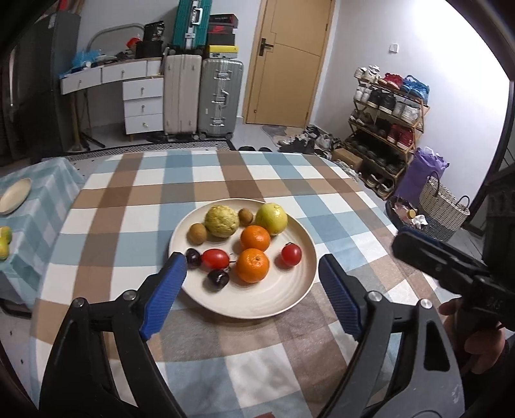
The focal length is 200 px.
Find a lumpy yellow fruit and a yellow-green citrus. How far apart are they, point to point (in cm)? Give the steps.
Lumpy yellow fruit: pixel (222, 220), depth ≈ 33.6 cm
Yellow-green citrus: pixel (272, 219), depth ≈ 36.3 cm
Gap in the image plane ≈ 8.8 cm
Depth gap = 36.3 - 33.6 = 2.7 cm
Distance = √(gap in the image plane² + depth gap²) = √(8.8² + 2.7²) = 9.2 cm
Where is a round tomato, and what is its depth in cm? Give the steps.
Pixel: (291, 254)
Opposite edges: (283, 262), (299, 247)
Size in the image = √((299 - 283)² + (262 - 247)²) = 22 px
Actual size ≈ 3.9 cm
Distance = focal length × actual size / size in the image = 200 × 3.9 / 22 = 35.5 cm
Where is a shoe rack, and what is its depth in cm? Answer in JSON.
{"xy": [386, 122], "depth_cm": 171.6}
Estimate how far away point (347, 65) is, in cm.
231.8
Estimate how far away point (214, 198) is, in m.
0.470
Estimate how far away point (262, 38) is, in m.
2.143
